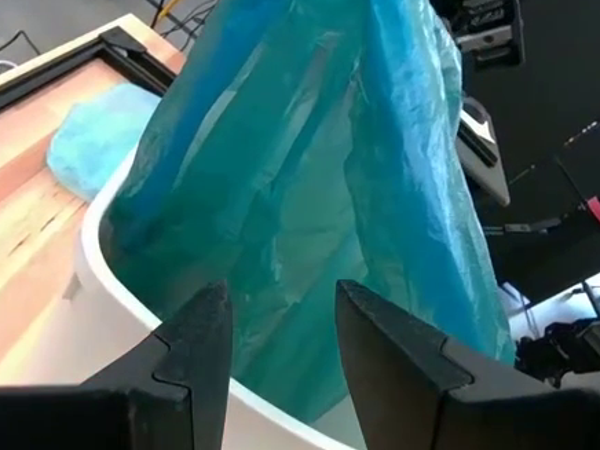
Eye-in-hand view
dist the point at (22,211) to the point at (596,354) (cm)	93.6
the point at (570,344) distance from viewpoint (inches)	33.7
